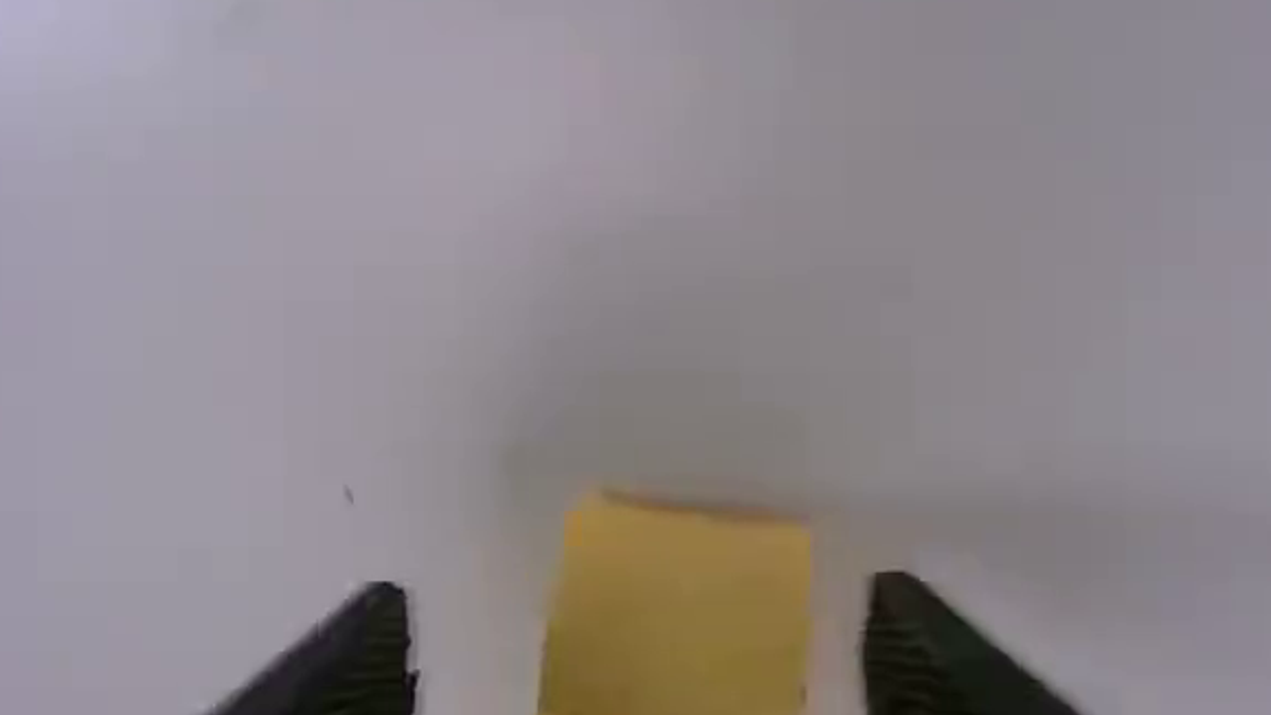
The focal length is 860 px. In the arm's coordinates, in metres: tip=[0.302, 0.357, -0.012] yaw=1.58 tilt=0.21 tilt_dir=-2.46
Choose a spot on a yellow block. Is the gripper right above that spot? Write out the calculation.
Yellow block: pixel (679, 632)
Going straight down, the gripper lands at: (646, 610)
Offset right in the image ≈ 0.003 m
Offset up in the image ≈ -0.002 m
Image right, in the arm's axes = (cos(yaw), sin(yaw)) = (cos(1.58), sin(1.58)) = (-0.009, 1.000)
Image up, in the arm's axes = (-sin(yaw), cos(yaw)) = (-1.000, -0.009)
Move = offset right × image right + offset up × image up = 0.003 × (-0.009, 1.000) + (-0.002) × (-1.000, -0.009) = (0.002, 0.003) m
New position = tip + move = (0.302, 0.357) + (0.002, 0.003) = (0.304, 0.360) m
Length of the move = √(0.002² + 0.003²) = 0.004 m
Lined up (within 0.02 m)? 0.004 < 0.02, so yes
